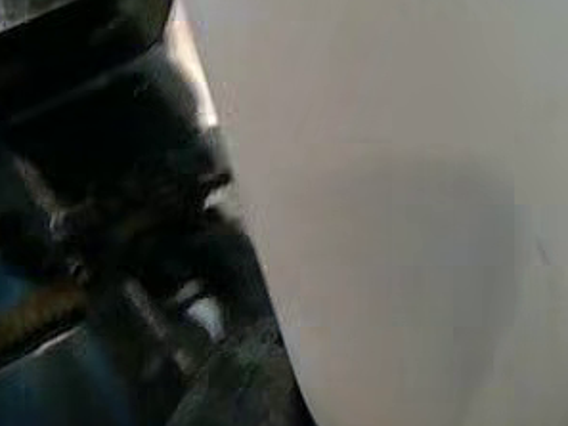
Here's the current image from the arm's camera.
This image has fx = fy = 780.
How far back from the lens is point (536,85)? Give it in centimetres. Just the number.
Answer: 5.7
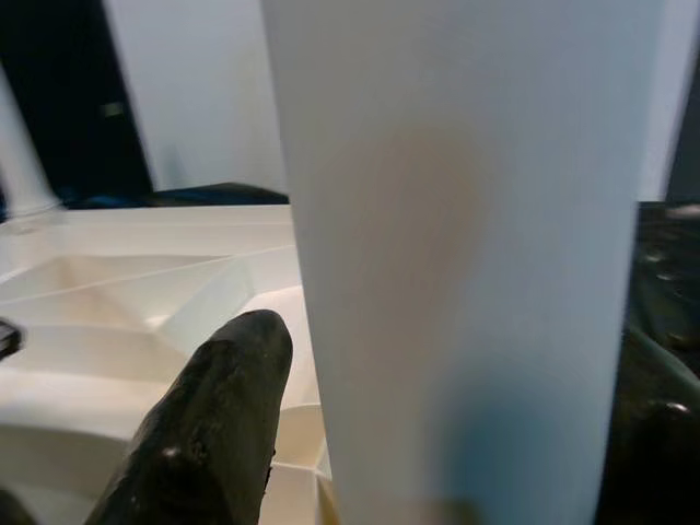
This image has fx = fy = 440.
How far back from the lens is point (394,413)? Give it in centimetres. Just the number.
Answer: 6.6
